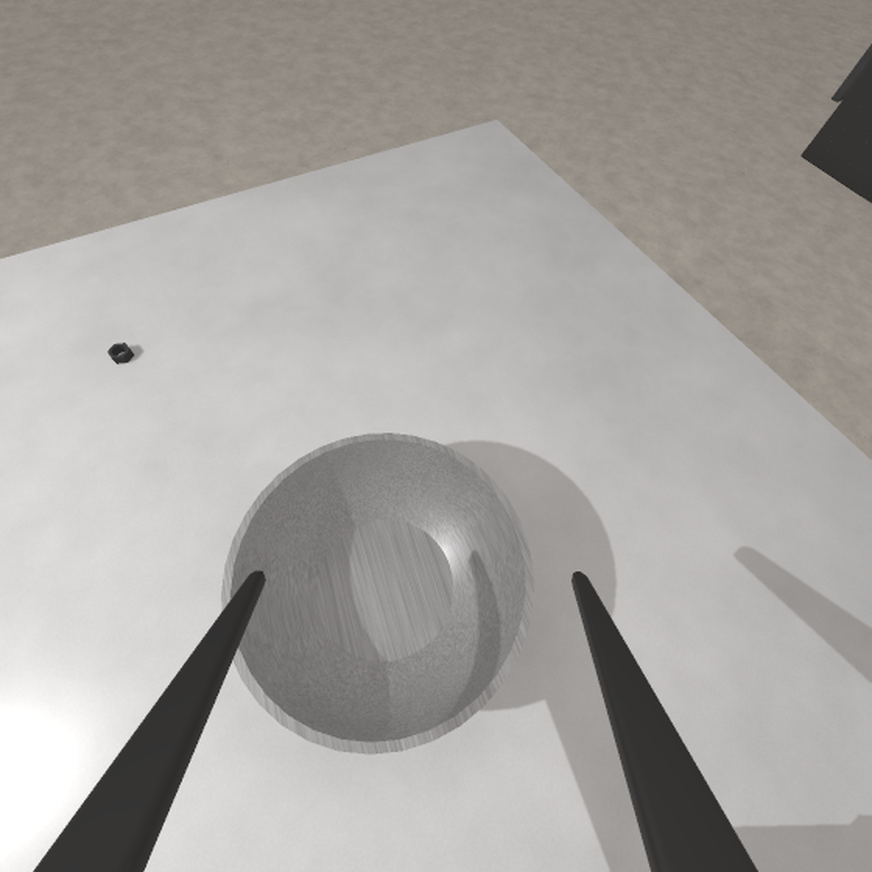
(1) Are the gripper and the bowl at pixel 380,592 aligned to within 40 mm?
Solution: No
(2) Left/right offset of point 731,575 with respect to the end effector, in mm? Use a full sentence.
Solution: The lateral offset of point 731,575 from the gripper fingertips is 137 mm to the right.
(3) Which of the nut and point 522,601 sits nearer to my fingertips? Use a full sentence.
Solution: Out of the nut and point 522,601, the TCP is closer to point 522,601.
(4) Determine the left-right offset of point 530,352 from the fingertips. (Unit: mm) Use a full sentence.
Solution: The side offset from the fingertips to point 530,352 works out to 55 mm to the right.
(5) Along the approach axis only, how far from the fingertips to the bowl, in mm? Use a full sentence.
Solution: Moving straight along its axis, the tool tip reaches the level of the bowl after 40 mm.
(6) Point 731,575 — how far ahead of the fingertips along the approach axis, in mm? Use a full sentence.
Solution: The forward distance from the fingertips along the tool axis to point 731,575 is 59 mm.
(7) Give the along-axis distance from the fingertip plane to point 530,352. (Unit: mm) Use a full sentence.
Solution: The approach depth from the fingertips to point 530,352 is about 162 mm.
